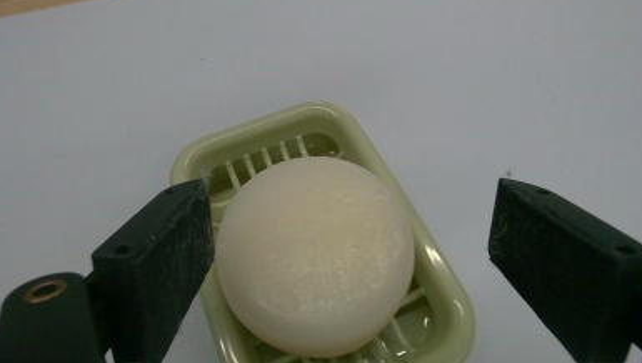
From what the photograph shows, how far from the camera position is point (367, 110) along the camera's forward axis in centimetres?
20.7

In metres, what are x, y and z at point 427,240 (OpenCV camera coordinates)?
(0.040, 0.022, 0.135)

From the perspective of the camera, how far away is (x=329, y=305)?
10.7 centimetres

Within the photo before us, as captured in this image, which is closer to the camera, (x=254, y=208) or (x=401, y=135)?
(x=254, y=208)

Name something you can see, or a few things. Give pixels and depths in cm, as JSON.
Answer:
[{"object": "soap dish", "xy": [452, 308], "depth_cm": 12.5}]

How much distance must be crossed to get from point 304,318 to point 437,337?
50mm

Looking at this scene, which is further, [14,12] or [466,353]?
[14,12]

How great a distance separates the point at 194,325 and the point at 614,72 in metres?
0.28

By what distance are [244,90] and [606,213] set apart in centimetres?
20.0

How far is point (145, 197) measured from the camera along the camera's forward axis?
0.585ft

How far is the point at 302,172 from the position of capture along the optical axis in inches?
5.09

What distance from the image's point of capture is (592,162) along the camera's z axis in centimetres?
19.2

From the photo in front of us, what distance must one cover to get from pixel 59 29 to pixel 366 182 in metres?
0.24

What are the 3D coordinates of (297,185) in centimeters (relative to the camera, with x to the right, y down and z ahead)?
(-0.8, 0.1, 12.6)

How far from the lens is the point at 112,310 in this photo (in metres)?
0.06

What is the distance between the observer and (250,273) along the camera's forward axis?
0.367ft

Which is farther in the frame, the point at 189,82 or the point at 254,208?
the point at 189,82

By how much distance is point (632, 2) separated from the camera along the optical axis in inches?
10.12
